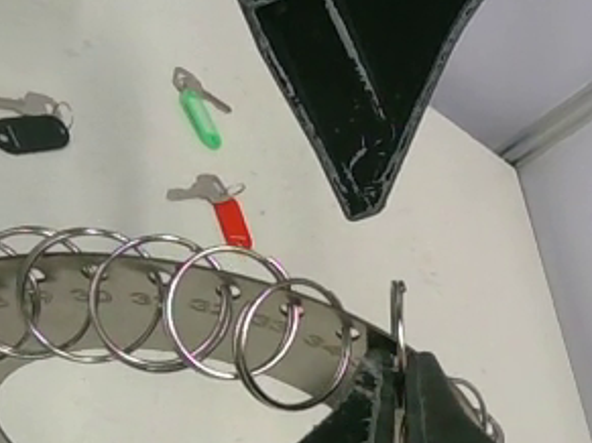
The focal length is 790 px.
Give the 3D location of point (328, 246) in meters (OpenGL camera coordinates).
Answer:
(0.027, -0.021, -0.633)

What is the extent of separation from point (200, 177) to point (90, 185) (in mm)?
91

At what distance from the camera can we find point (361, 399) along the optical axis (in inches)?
4.48

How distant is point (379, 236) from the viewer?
69.4 cm

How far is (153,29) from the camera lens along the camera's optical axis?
62.4cm

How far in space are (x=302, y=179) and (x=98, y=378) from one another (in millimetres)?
278

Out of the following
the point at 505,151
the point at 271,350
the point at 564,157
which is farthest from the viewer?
the point at 505,151

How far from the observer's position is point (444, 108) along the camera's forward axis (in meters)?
1.001

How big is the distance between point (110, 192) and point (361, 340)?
38.1cm

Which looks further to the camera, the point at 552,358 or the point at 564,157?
the point at 564,157

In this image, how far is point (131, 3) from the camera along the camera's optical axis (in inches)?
24.61

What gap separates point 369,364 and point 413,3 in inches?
5.06

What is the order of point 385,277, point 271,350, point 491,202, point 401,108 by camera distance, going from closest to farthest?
point 271,350
point 401,108
point 385,277
point 491,202

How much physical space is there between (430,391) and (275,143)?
0.551m

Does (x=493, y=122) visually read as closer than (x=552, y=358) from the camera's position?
No

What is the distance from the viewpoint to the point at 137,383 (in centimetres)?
44.4

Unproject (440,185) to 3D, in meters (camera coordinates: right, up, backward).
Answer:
(0.153, 0.037, -0.827)

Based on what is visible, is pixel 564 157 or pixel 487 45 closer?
pixel 487 45

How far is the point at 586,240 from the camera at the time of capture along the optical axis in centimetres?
90.6

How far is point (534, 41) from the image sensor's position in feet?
3.023

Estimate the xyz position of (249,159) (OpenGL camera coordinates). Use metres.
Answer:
(-0.034, 0.047, -0.621)

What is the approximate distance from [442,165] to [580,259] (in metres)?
0.209

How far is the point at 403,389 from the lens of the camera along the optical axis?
122mm
